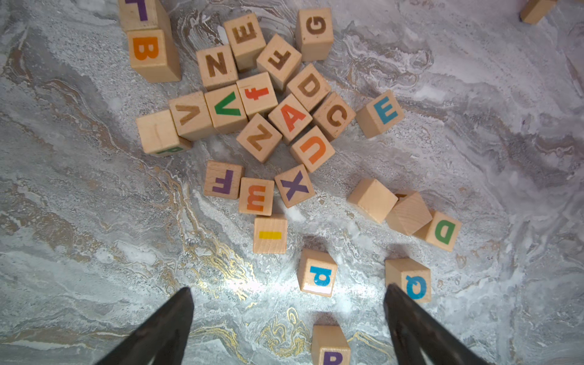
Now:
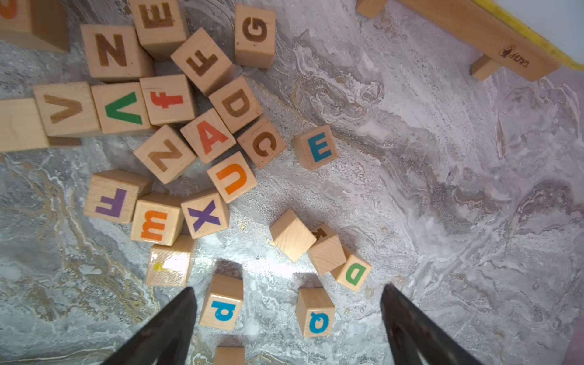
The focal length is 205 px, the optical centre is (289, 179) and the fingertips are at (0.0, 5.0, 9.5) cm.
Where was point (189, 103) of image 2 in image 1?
[273, 93]
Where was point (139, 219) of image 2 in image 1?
[244, 193]
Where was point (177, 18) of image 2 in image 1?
[258, 31]
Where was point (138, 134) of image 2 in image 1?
[232, 131]
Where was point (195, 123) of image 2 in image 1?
[279, 107]
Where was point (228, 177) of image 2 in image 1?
[310, 149]
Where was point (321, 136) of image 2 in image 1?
[385, 100]
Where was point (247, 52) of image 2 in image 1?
[311, 45]
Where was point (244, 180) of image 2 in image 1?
[323, 149]
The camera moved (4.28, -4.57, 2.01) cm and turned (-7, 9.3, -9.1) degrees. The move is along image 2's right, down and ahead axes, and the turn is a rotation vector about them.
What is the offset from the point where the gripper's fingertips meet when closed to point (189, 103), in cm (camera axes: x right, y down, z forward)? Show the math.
Match in image 1: (273, 93)
Lens distortion: small
Corrected for the turn = (273, 93) rotated by (7, -9.3, 9.1) degrees = (254, 55)
Shift in x = 254 - 189 = 65 px
Pixels from centre = 254 - 289 = -35 px
Depth = (focal length * move right - pixels from centre * move ahead) / shift = (205 * 4.28 - (-35) * 2.01) / 65 = (877.4 - (-70.35)) / 65 = 947.75 / 65 = 14.6 cm
Right of the camera: about -7.1 cm
Down from the camera: about -5.1 cm
From the fingertips = (right, down, depth) - fingertips = (-7.1, -5.1, 14.6) - (0.0, 5.0, 9.5) = (-7.1, -10.1, 5.1) cm
Between the fingers? no
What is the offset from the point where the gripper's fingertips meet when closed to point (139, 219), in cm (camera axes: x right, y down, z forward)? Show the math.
Match in image 1: (244, 193)
Lens distortion: small
Corrected for the turn = (244, 193) rotated by (7, -9.3, 9.1) degrees = (208, 158)
Shift in x = 208 - 139 = 69 px
Pixels from centre = 208 - 289 = -81 px
Depth = (focal length * move right - pixels from centre * move ahead) / shift = (205 * 4.28 - (-81) * 2.01) / 69 = (877.4 - (-162.81)) / 69 = 1040.21 / 69 = 15.1 cm
Right of the camera: about -11.1 cm
Down from the camera: about 2.7 cm
From the fingertips = (right, down, depth) - fingertips = (-11.1, 2.7, 15.1) - (0.0, 5.0, 9.5) = (-11.1, -2.3, 5.6) cm
Between the fingers? no
